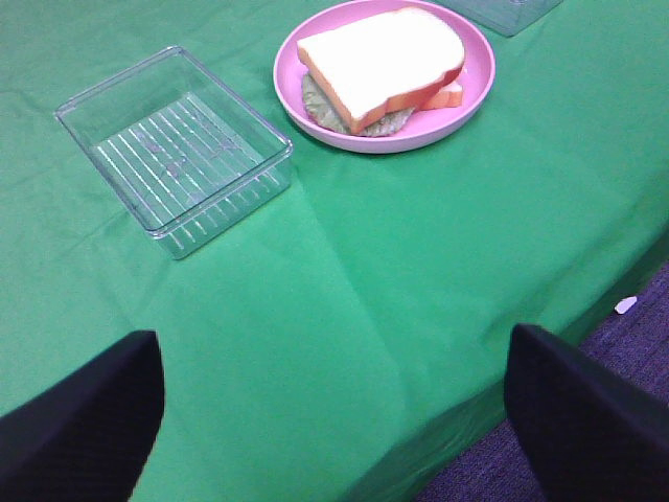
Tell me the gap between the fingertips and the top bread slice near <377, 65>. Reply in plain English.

40.3 cm from the fingertips.

